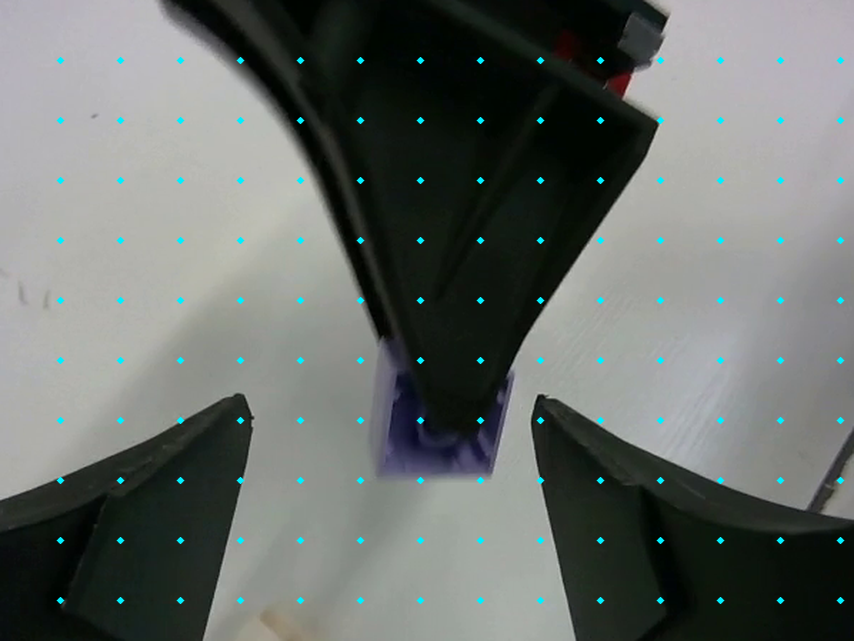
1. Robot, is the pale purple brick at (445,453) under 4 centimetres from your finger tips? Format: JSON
{"result": true}
